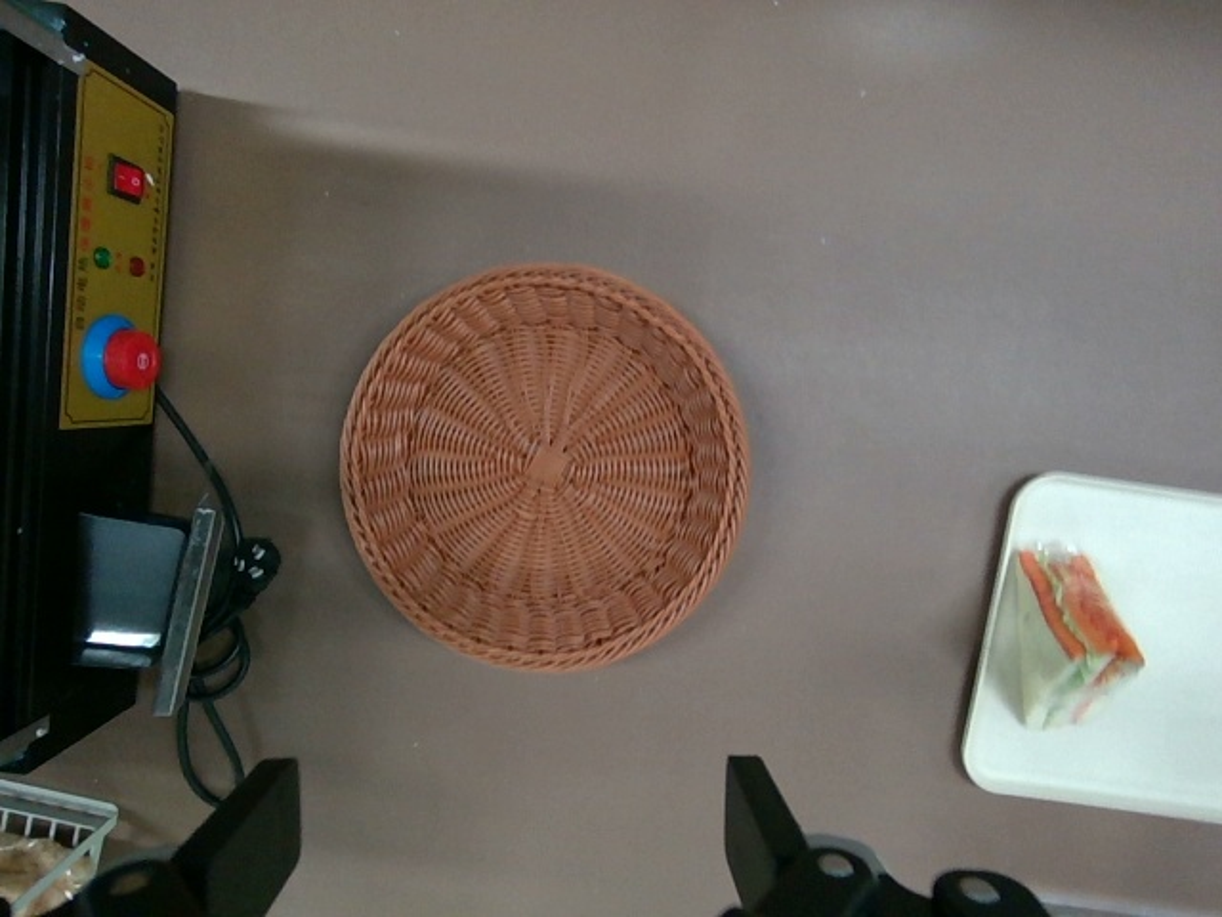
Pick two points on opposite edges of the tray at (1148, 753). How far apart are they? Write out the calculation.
True span ~ 26.7 cm
Edges: (1089, 803), (1133, 483)
Apparent span = sqrt((1133 - 1089)**2 + (803 - 483)**2) = 323 px
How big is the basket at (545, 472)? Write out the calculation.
True span ~ 28.9 cm
Edges: (342, 468), (747, 468)
Apparent span = 747 - 342 = 405 px
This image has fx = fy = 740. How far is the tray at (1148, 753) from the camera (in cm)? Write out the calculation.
Distance from the camera = focal length * true span / apparent span = 740 * 26.7 / 323 = 61.2 cm
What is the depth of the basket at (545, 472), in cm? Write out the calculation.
Distance from the camera = focal length * true span / apparent span = 740 * 28.9 / 405 = 52.8 cm
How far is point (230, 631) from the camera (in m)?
0.589
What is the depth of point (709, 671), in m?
0.600
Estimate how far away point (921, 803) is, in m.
0.612
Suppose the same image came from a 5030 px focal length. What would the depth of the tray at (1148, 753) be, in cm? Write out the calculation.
Distance from the camera = focal length * true span / apparent span = 5030 * 26.7 / 323 = 415.8 cm
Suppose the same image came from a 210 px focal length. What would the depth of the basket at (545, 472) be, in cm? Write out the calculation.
Distance from the camera = focal length * true span / apparent span = 210 * 28.9 / 405 = 15.0 cm
